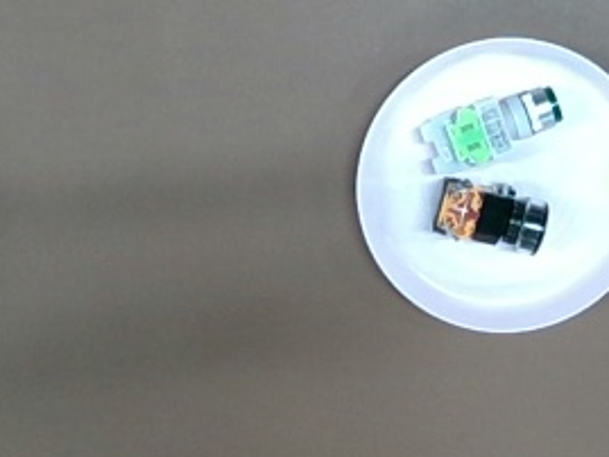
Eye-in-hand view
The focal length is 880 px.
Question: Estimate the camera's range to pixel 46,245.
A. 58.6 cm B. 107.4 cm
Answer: A

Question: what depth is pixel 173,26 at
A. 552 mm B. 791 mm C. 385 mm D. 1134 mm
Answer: A

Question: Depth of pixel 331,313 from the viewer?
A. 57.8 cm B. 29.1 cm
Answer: A

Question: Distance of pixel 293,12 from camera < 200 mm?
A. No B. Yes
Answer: A

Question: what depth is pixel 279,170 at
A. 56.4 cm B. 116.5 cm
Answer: A

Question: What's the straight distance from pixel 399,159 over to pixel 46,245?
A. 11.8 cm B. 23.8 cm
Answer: B

